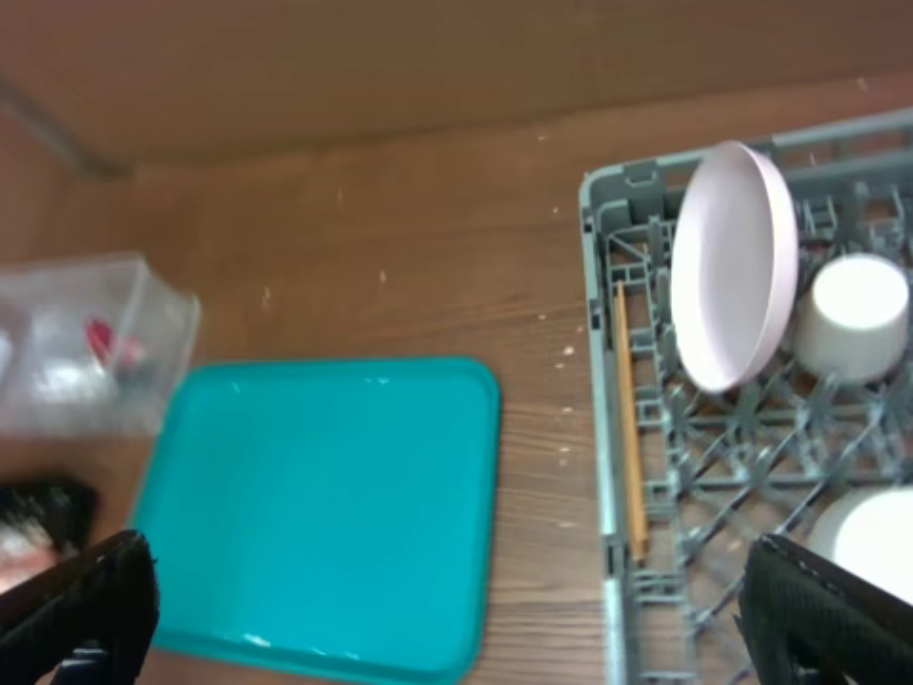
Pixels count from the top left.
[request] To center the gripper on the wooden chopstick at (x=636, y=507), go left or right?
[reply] Right.
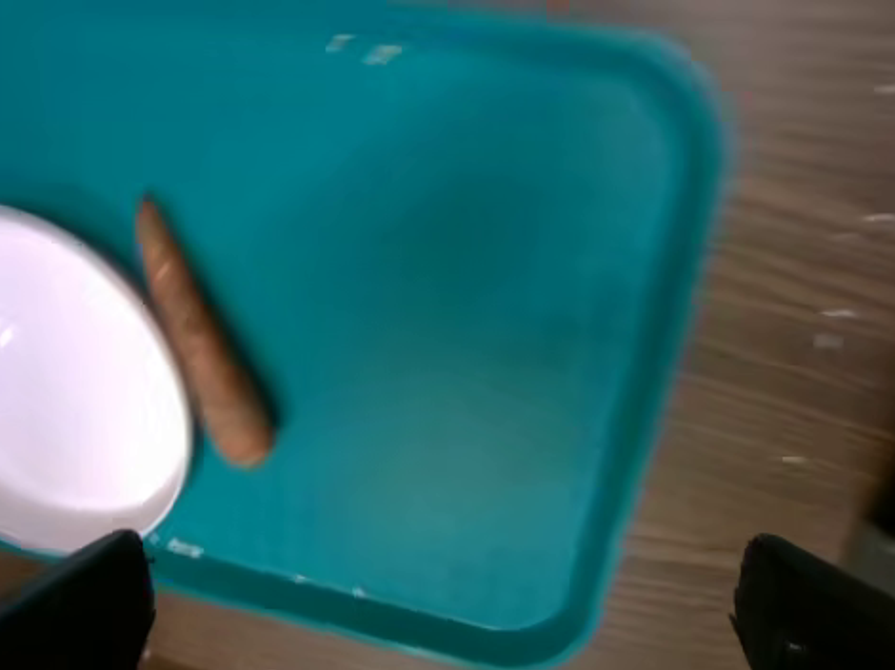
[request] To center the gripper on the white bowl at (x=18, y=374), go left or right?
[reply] Left.
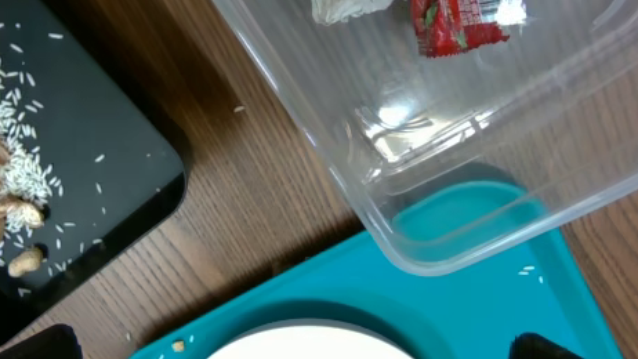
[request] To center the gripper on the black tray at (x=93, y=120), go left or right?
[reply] Left.
